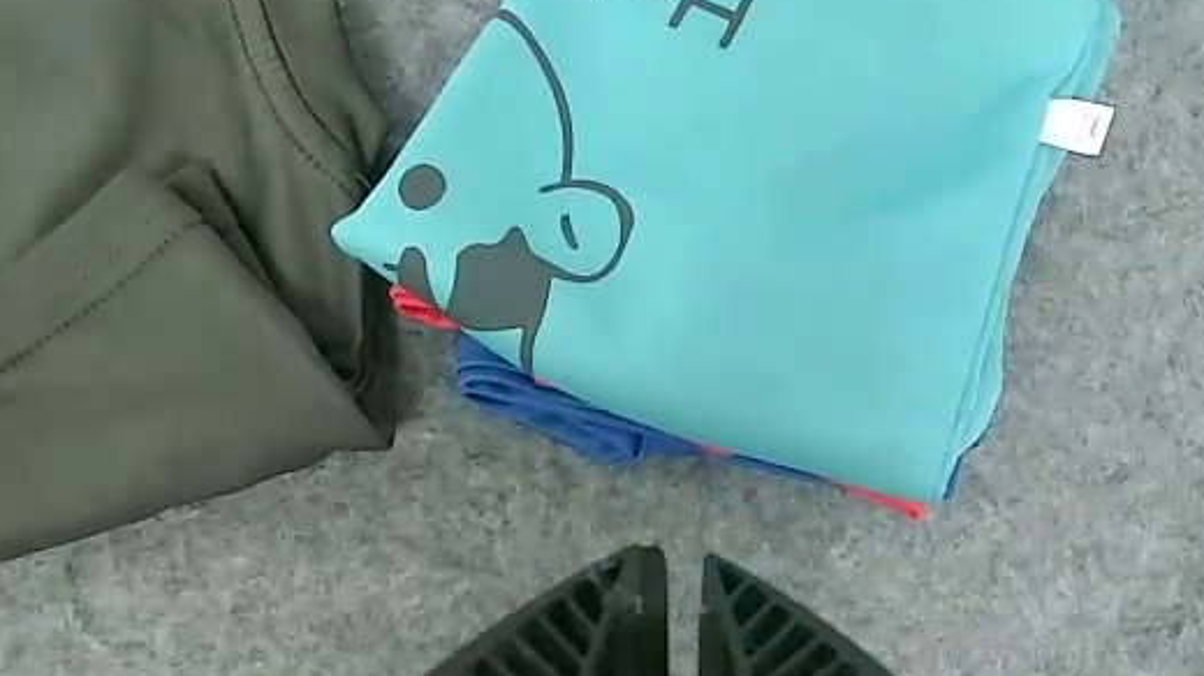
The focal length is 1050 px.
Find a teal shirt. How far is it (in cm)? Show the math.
Location: (767, 179)
Edge pixels: (483, 29), (1025, 246)
Size in the image = √((1025 - 483)² + (246 - 29)²) = 584 px
True size ≈ 13.4 cm
Distance = focal length × true size / size in the image = 1050 × 13.4 / 584 = 24.1 cm
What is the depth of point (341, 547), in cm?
27.0
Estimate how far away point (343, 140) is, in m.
0.277
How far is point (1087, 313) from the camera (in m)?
0.327
